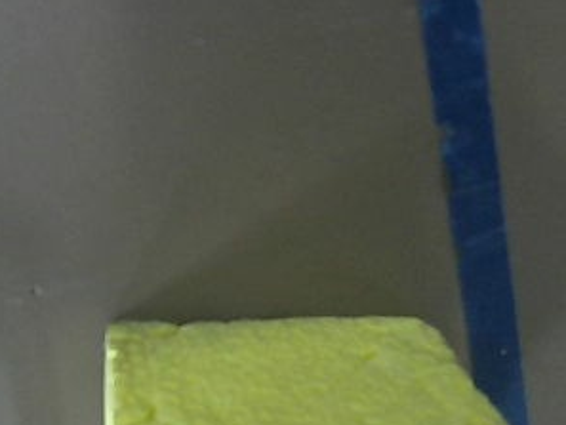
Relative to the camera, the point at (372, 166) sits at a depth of 15.3 cm.
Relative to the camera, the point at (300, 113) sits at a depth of 14.6 cm.
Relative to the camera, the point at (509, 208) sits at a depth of 16.1 cm.
